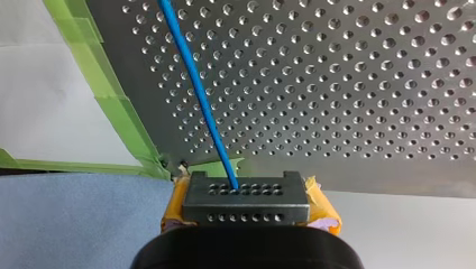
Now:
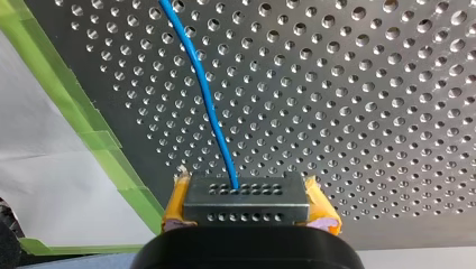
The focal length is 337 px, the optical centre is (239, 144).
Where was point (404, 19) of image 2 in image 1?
out of view
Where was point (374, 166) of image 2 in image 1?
[378, 96]
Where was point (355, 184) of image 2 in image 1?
[353, 116]
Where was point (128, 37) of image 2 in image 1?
out of view
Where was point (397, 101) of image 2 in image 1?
[422, 17]
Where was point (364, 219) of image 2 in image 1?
[353, 157]
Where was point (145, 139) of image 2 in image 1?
[130, 35]
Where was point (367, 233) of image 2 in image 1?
[353, 174]
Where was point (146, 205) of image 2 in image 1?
[124, 119]
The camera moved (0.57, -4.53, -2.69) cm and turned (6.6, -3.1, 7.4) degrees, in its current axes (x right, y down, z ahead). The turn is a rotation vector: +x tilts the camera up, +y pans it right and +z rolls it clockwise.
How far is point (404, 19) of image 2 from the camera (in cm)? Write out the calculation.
In image 1: out of view, so can't triangulate
Estimated depth ≈ 22.8 cm
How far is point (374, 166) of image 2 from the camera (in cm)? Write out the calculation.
In image 1: (378, 96)
Lens distortion: small
Corrected for the turn = (378, 96) rotated by (-6.6, 3.1, -7.4) degrees = (393, 116)
Parallax in y = 116 - 166 = -50 px
Pixels from centre = 116 - 144 = -28 px
Depth = (focal length · move down - pixels from centre · move ahead) / parallax = (337 · (-4.53) - (-28) · (-2.69)) / (-50) = (-1526.61 - 75.32) / (-50) = -1601.93 / (-50) = 32.0 cm
